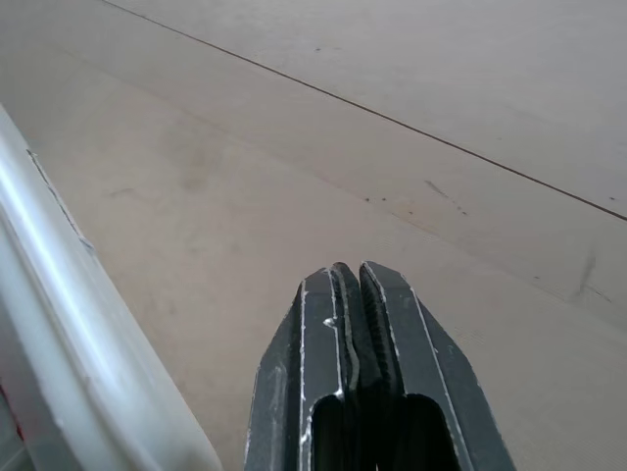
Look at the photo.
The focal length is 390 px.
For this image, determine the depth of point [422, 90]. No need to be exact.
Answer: 15 cm.
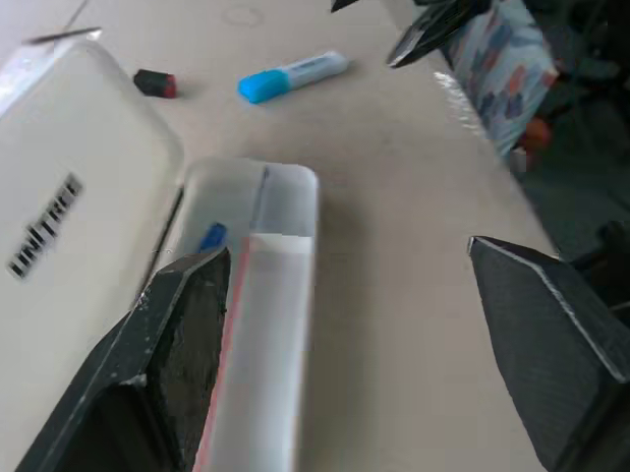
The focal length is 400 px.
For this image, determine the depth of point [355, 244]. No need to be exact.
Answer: 25 cm.
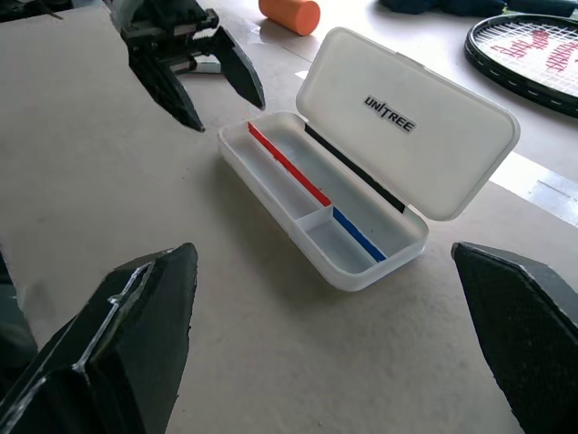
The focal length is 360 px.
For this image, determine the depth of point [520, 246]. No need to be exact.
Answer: 26 cm.
